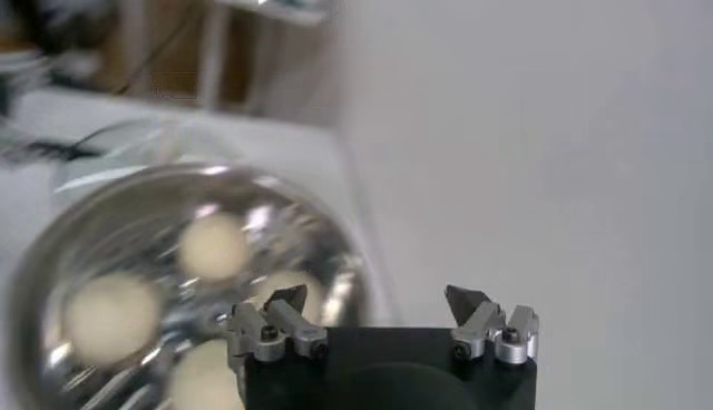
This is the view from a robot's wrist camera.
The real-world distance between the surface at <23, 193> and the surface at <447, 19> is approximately 67.7 cm.
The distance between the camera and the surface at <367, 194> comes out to 76.7 cm.
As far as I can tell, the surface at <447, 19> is 55.4 cm from the camera.
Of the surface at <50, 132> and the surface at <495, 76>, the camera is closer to the surface at <495, 76>.
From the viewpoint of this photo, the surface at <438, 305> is 53.7 cm away.
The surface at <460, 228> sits 50.6 cm from the camera.
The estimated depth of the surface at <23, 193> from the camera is 52.7 cm.
